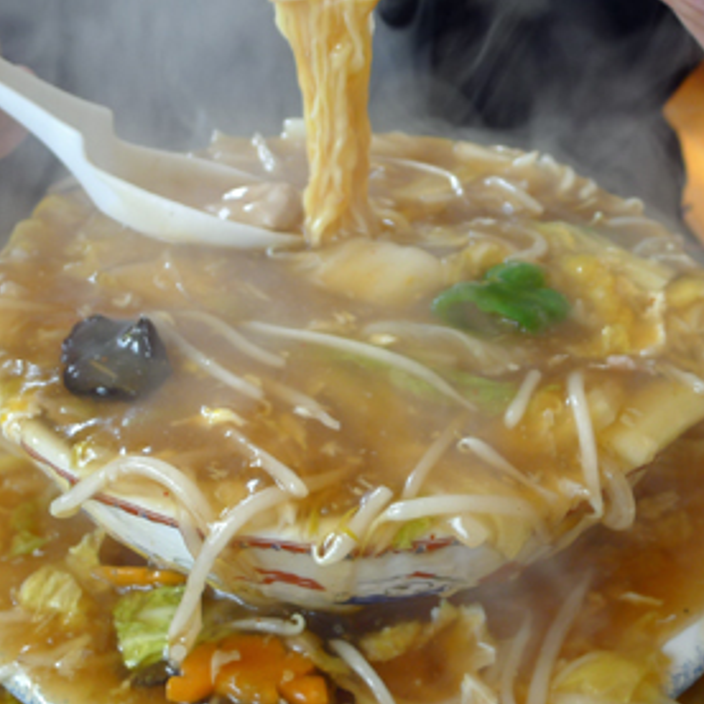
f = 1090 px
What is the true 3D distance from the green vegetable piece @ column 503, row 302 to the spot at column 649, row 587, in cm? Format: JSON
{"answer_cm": 8.7}
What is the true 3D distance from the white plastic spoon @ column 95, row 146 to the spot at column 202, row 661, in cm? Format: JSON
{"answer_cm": 15.8}
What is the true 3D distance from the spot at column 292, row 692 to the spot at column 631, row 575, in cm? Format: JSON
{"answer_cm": 10.0}
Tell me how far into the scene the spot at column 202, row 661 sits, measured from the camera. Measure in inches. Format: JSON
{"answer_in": 10.6}
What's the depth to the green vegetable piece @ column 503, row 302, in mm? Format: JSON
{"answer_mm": 285}
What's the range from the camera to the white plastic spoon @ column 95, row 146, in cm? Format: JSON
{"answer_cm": 32.7}
